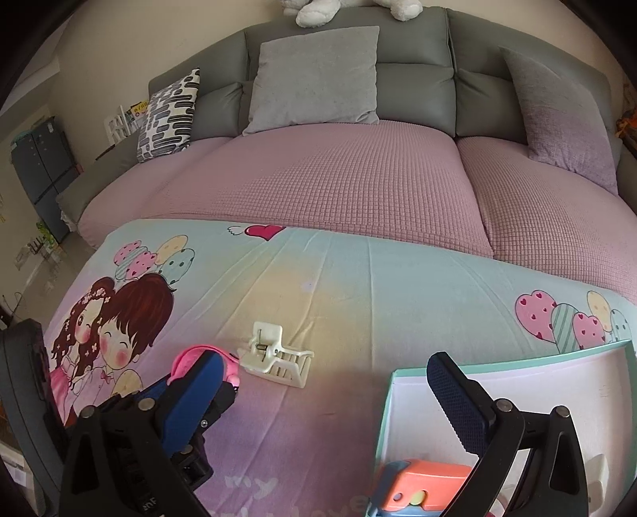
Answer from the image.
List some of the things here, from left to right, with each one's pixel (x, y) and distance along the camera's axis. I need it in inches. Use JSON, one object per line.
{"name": "black and white pillow", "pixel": [166, 129], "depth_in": 27.2}
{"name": "white plastic clip", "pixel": [266, 358], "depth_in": 6.0}

